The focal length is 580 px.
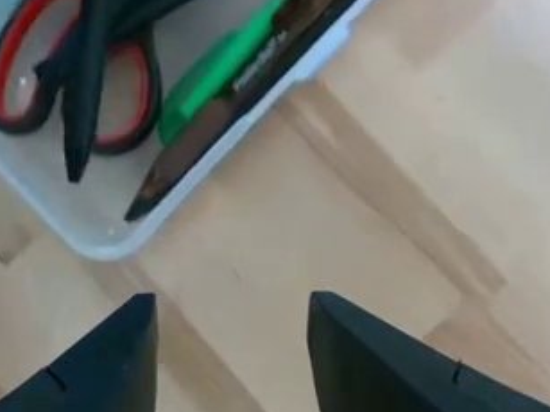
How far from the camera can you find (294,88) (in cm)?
23.8

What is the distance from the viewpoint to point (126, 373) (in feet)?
0.23

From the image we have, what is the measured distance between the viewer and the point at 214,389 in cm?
22.1

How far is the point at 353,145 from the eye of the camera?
236mm

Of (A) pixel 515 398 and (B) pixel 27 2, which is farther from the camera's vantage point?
(B) pixel 27 2

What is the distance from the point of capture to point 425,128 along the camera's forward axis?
0.780 feet

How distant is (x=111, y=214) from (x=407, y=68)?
0.13 m

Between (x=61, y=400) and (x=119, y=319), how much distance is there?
0.087 feet

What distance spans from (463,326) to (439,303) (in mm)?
12

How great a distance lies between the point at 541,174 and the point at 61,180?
18.7 centimetres

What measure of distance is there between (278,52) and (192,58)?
38 mm

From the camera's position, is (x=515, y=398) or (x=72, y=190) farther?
(x=72, y=190)

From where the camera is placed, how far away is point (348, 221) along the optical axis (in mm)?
231

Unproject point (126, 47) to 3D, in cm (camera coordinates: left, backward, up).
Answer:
(5.9, -22.8, 6.3)

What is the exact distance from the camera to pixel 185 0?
227 mm

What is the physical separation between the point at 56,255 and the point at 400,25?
0.543 feet

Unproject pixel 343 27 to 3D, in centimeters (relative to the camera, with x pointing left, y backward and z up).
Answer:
(-2.6, -24.0, 7.1)

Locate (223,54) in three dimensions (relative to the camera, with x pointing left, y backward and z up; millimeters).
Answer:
(20, -223, 57)

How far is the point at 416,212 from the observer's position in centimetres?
23.3

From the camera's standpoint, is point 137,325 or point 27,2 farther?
point 27,2

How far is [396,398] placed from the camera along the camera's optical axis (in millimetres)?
75
